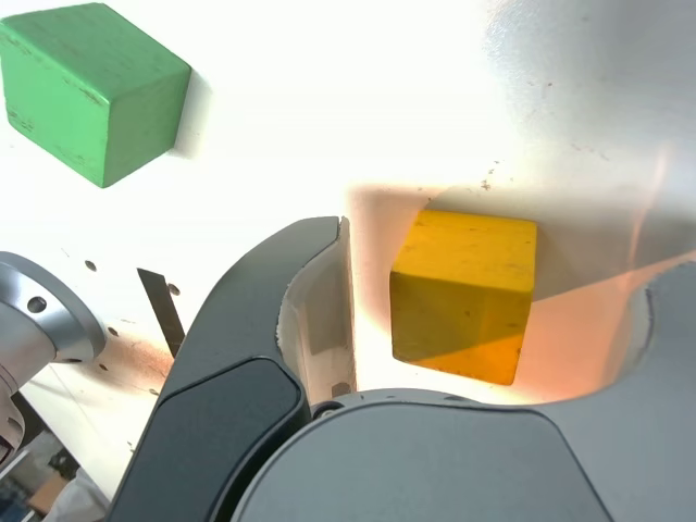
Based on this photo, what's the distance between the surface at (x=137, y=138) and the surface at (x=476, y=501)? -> 154 mm
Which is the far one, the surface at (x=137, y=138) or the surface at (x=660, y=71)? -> the surface at (x=137, y=138)
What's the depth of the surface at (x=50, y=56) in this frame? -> 123 mm
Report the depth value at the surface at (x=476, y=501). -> 49 mm
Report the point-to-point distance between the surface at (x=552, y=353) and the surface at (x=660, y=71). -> 107 mm
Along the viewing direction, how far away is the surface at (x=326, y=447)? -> 57 mm
